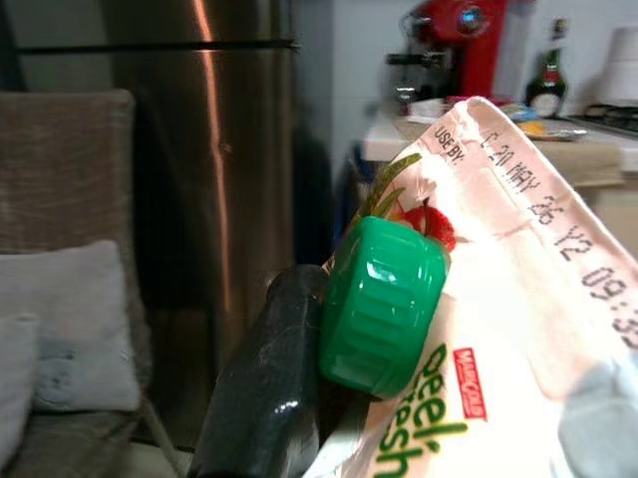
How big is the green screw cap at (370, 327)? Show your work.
Physical size: about 2.8 cm
Edges: (350, 387), (405, 225)
Size in the image = sqrt((405 - 350)^2 + (387 - 225)^2) = 171 px
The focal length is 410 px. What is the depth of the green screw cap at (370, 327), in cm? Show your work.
Depth = focal length * physical size / size in the image = 410 * 2.8 / 171 = 6.7 cm
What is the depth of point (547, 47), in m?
1.01
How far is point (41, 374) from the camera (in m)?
0.60
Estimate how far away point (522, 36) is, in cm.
91.7
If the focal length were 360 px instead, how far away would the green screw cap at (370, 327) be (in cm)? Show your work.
Depth = focal length * physical size / size in the image = 360 * 2.8 / 171 = 5.9 cm
